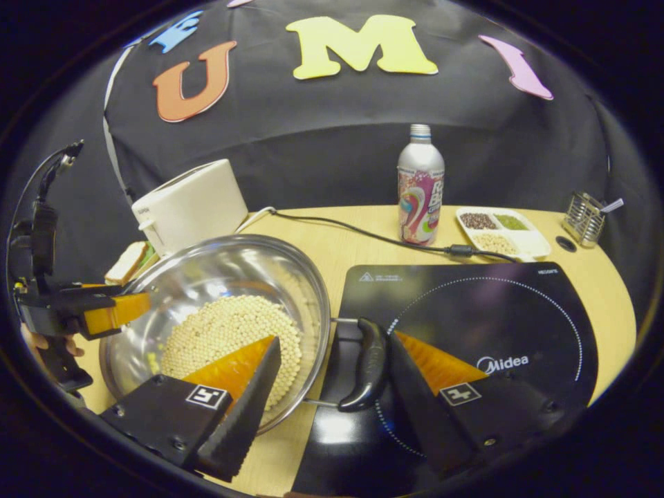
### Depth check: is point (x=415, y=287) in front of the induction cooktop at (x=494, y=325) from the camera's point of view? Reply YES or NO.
NO

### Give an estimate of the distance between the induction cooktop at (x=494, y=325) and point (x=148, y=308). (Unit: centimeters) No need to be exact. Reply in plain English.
Measured in 3D, the distance from the induction cooktop at (x=494, y=325) to point (x=148, y=308) is 37 cm.

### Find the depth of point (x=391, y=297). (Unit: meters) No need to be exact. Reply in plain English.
In this image, the depth of point (x=391, y=297) is roughly 0.20 m.

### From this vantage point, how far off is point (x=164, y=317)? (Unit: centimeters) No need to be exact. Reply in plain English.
The estimated depth of point (x=164, y=317) from the camera is 20 cm.

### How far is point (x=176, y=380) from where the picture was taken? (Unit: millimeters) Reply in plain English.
The distance from the camera to point (x=176, y=380) is 64 mm.

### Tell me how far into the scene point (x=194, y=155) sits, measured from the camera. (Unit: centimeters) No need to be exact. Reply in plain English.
Relative to the camera, point (x=194, y=155) sits at a depth of 53 cm.

